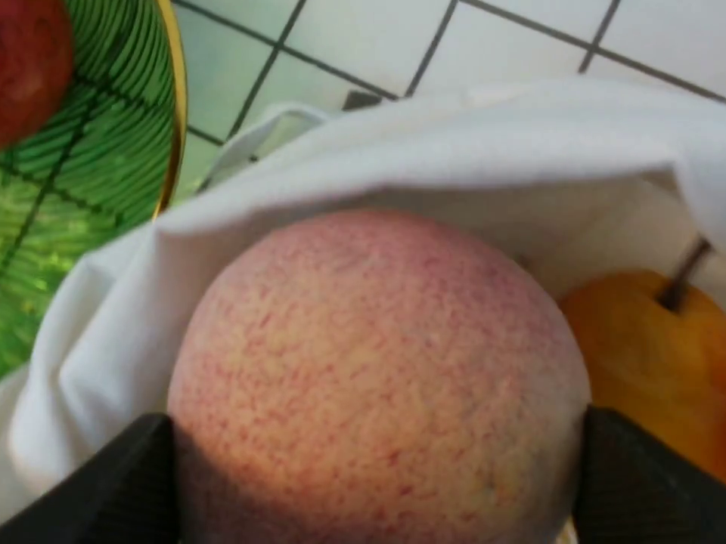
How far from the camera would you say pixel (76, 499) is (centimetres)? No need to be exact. 9 centimetres.
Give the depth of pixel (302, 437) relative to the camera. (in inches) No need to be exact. 4 inches.
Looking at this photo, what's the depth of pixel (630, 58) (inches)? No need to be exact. 8 inches.
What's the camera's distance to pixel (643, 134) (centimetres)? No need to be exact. 9 centimetres.
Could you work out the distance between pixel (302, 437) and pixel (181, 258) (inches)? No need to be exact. 2 inches.
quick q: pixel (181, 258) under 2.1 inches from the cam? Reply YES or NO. NO.
